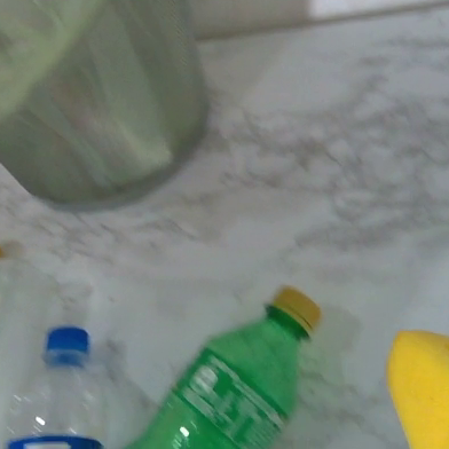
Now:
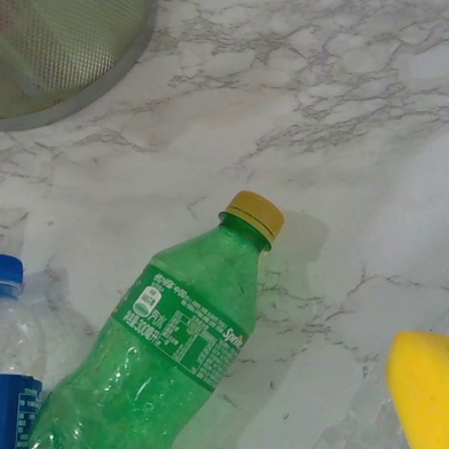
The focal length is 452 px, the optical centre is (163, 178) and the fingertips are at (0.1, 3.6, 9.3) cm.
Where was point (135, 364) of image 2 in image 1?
[194, 437]
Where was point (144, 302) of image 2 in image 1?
[201, 380]
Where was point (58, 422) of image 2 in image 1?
out of view
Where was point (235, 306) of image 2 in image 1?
[278, 389]
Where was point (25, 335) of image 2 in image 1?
[91, 401]
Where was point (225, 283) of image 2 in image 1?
[269, 368]
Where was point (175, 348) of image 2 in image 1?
[228, 425]
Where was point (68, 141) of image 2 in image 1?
[129, 226]
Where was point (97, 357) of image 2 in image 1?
[158, 428]
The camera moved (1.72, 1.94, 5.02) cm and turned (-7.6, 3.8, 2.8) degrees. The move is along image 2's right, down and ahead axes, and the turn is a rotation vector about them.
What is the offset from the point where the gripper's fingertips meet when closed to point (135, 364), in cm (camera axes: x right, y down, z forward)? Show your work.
Match in image 1: (194, 437)
Lens distortion: small
Without the rotation = (194, 437) rotated by (7.6, -3.8, -2.8) degrees = (173, 361)
Shift in x = 173 - 135 = 38 px
Pixels from centre = 173 - 163 = 10 px
Depth = (focal length × move right - pixels from centre × move ahead) / shift = (452 × 1.72 - 10 × 5.02) / 38 = (777.44 - 50.2) / 38 = 727.24 / 38 = 19.1 cm
Right of the camera = (x - centre x) × depth / focal length = (135 - 163) × 19.1 / 452 = -1.2 cm
Down from the camera = (y - centre y) × depth / focal length = (364 - 178) × 19.1 / 452 = 7.9 cm
Offset = (right, down, depth) - fingertips = (-1.2, 7.9, 19.1) - (0.1, 3.6, 9.3) = (-1.3, 4.3, 9.8) cm
Would closing now pinch that exact spot? no
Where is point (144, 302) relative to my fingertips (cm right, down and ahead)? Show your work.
Match in image 1: (201, 380)
Lens distortion: small
Without the rotation = (201, 380) rotated by (7.6, -3.8, -2.8) degrees = (178, 310)
Shift in x = 178 - 144 = 34 px
Pixels from centre = 178 - 163 = 15 px
Depth = (focal length × move right - pixels from centre × move ahead) / shift = (452 × 1.72 - 15 × 5.02) / 34 = (777.44 - 75.3) / 34 = 702.14 / 34 = 20.7 cm
Right of the camera = (x - centre x) × depth / focal length = (144 - 163) × 20.7 / 452 = -0.9 cm
Down from the camera = (y - centre y) × depth / focal length = (302 - 178) × 20.7 / 452 = 5.7 cm
Offset = (right, down, depth) - fingertips = (-0.9, 5.7, 20.7) - (0.1, 3.6, 9.3) = (-1.0, 2.1, 11.4) cm
Would closing now pinch that exact spot? no
